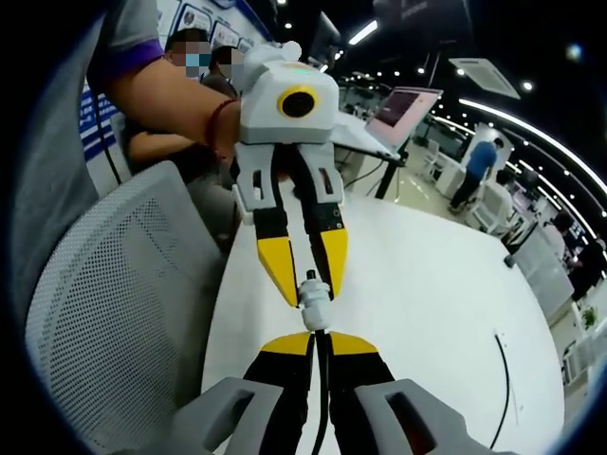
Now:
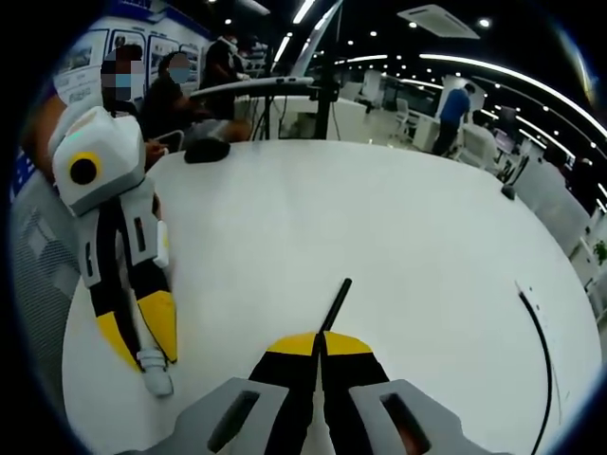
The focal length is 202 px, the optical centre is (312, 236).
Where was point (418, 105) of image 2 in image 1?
[447, 146]
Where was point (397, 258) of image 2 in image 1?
[438, 306]
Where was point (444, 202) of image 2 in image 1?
[463, 271]
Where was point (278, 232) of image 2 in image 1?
[388, 285]
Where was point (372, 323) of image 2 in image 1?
[429, 336]
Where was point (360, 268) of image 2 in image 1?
[424, 310]
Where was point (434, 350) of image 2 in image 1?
[451, 351]
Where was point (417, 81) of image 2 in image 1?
[451, 121]
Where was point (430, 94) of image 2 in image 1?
[460, 136]
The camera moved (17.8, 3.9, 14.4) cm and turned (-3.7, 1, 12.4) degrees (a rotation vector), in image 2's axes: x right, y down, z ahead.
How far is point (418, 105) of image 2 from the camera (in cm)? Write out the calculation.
Same point in image 1: (447, 146)
Lens distortion: too large to triangulate
Estimated depth ~ 399.0 cm
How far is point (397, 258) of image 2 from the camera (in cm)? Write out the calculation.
Same point in image 1: (438, 306)
Lens distortion: too large to triangulate
Estimated depth ~ 19.1 cm
